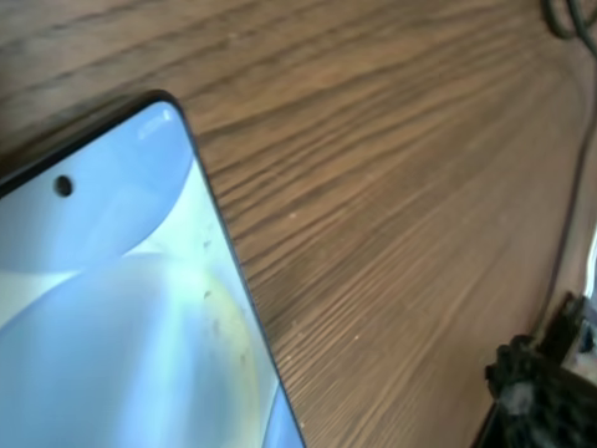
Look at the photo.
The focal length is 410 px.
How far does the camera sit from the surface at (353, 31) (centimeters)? I'd estimate 13.2 centimeters.
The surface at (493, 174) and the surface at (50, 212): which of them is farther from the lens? the surface at (493, 174)
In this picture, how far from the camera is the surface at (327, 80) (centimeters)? 12.9 centimeters or so.
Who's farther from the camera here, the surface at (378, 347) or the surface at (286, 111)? Looks like the surface at (378, 347).
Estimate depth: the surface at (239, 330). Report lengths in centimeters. I'd say 12.1 centimeters.
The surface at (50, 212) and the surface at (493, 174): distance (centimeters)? 23.6 centimeters or so.
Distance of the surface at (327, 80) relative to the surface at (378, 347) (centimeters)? They're about 12.8 centimeters apart.
